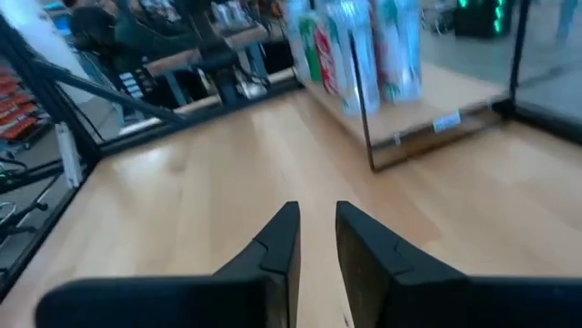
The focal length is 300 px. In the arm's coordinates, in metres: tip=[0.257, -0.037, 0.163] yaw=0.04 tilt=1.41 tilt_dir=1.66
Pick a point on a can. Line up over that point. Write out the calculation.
Can: at (395, 92)
Where the gripper would land: below the image
Offset right in the image: about 0.118 m
Offset up in the image: about 0.333 m
Image right, in the arm's axes = (cos(yaw), sin(yaw)) = (cos(0.04), sin(0.04)) = (0.999, 0.040)
Image up, in the arm's axes = (-sin(yaw), cos(yaw)) = (-0.040, 0.999)
Move = offset right * image right + offset up * image up = 0.118 * (0.999, 0.040) + 0.333 * (-0.040, 0.999) = (0.105, 0.337) m
New position = tip + move = (0.257, -0.037) + (0.105, 0.337) = (0.362, 0.300) m
Length of the move = sqrt(0.105^2 + 0.337^2) = 0.353 m
Lined up already (within 0.02 m)? 0.353 >= 0.02, so no
